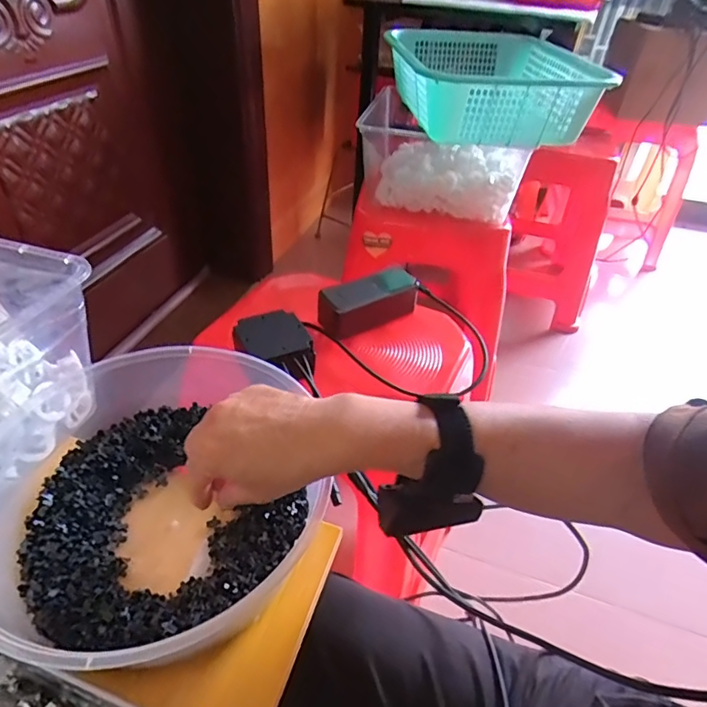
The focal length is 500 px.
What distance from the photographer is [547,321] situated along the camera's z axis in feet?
4.79

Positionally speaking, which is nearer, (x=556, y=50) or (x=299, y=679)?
(x=299, y=679)

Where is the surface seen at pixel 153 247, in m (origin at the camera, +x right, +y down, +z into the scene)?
(-0.571, -0.301, 1.414)

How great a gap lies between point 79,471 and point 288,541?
176 mm

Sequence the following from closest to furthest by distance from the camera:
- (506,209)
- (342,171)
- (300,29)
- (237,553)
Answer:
1. (237,553)
2. (506,209)
3. (300,29)
4. (342,171)

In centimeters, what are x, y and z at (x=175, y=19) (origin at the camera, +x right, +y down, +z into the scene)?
(-40.7, -76.1, 113.2)

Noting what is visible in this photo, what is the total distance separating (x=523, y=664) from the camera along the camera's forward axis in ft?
1.30

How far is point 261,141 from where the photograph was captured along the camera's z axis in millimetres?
1400

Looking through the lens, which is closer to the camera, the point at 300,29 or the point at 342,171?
the point at 300,29

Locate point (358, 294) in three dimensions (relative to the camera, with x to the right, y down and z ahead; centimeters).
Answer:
(0.6, -7.6, 63.7)

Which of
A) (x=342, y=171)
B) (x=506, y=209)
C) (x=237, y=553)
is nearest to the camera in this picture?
(x=237, y=553)

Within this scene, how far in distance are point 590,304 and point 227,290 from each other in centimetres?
130.4

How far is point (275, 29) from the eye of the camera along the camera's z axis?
149.3cm

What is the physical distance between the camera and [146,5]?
1.09 meters

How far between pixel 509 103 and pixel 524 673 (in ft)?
2.36

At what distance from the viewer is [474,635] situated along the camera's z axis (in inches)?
16.60

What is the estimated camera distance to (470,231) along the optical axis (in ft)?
2.99

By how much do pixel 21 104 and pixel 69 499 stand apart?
848 millimetres

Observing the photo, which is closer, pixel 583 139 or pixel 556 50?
pixel 556 50

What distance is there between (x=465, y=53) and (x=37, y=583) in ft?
3.69

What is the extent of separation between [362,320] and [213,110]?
0.96 meters

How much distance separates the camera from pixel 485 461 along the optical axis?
0.31m

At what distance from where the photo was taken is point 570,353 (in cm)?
149.8
